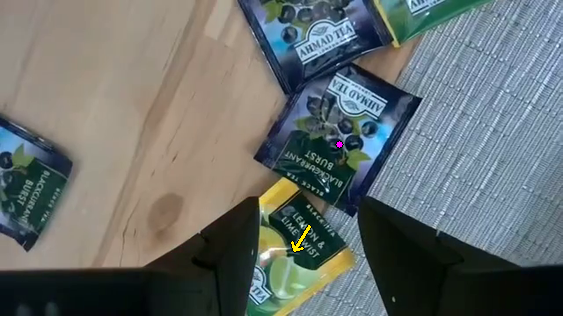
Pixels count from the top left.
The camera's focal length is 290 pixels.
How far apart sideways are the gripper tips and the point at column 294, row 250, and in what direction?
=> left 0.2 inches
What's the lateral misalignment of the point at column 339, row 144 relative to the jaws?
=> right 0.8 inches
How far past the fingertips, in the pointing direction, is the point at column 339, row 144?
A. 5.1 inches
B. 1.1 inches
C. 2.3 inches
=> C
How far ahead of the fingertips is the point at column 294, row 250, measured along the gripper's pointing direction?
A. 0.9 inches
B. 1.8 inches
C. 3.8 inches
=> B
